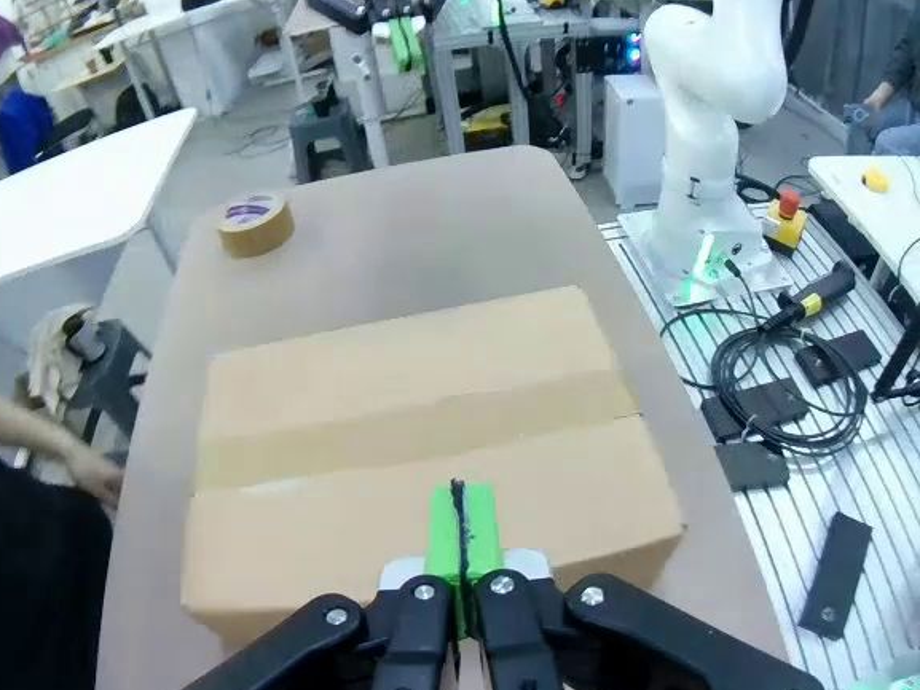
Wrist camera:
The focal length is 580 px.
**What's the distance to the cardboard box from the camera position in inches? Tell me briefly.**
17.3 in from the camera.

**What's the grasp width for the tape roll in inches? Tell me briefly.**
Maybe 4.1 in.

